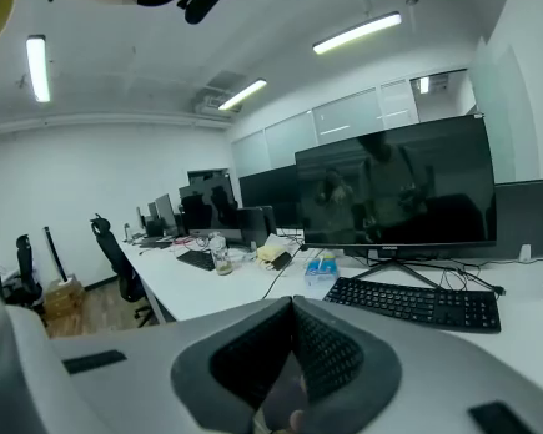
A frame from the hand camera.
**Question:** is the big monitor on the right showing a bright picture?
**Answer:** no, its screen is dark

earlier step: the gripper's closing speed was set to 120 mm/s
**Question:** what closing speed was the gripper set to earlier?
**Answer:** the gripper's closing speed was set to 120 mm/s.

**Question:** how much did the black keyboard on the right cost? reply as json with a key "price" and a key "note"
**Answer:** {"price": null, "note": "can't tell the price from a photo"}

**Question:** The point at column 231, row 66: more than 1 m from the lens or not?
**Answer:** yes

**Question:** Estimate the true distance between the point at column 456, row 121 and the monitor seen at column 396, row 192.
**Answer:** about 0.27 m

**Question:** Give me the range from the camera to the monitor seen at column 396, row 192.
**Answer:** about 0.46 m

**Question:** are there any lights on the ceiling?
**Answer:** yes, there are

